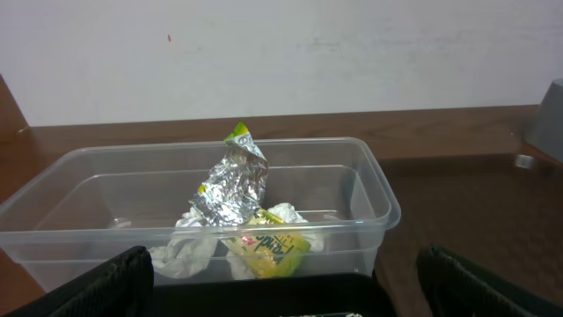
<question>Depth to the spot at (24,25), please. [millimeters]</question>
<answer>522 mm</answer>
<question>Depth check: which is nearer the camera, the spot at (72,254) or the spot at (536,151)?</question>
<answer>the spot at (72,254)</answer>
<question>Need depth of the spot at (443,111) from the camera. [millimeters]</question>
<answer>605 mm</answer>
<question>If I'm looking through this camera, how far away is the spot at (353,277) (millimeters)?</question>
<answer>229 mm</answer>
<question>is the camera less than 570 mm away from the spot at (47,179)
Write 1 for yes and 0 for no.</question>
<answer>1</answer>
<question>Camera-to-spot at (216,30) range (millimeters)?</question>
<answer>532 mm</answer>
